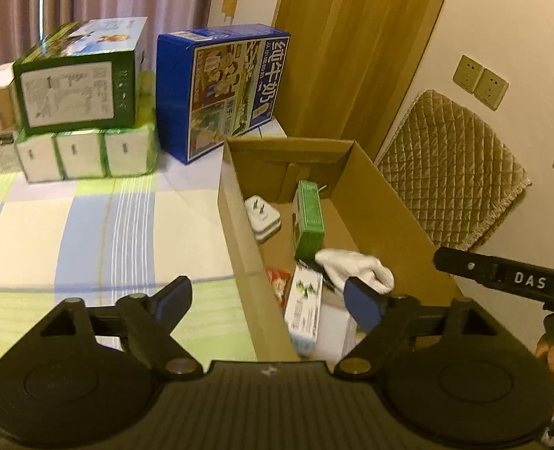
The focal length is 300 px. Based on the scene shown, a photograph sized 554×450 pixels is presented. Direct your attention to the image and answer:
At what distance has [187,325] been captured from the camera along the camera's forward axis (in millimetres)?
333

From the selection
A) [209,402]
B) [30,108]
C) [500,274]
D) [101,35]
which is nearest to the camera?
[209,402]

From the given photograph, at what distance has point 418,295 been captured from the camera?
0.351 meters

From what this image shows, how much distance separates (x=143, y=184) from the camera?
46.2 cm

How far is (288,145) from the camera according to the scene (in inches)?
16.36

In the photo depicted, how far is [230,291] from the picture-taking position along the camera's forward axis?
380 millimetres

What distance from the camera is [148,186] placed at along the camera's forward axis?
1.516ft

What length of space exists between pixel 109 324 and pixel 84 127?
1.371 feet

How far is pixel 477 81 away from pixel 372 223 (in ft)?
1.874

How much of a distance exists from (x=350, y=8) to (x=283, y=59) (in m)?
0.233

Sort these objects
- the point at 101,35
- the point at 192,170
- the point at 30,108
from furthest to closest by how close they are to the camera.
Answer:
the point at 192,170, the point at 101,35, the point at 30,108

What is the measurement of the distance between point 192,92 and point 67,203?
0.273 m

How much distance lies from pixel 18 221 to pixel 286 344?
1.464 ft

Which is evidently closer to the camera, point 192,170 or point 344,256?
point 344,256

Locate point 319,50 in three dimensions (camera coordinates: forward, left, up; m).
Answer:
(0.637, -0.107, 0.426)

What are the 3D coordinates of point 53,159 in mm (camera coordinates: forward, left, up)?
(381, 370, 103)

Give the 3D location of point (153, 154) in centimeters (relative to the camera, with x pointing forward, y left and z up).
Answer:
(46.2, 20.8, 11.7)

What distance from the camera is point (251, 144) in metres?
0.396

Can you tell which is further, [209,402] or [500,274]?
[500,274]

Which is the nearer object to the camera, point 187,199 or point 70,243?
point 70,243

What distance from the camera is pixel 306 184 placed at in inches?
18.23

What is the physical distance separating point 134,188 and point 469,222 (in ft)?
2.442

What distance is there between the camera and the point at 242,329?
34.8cm
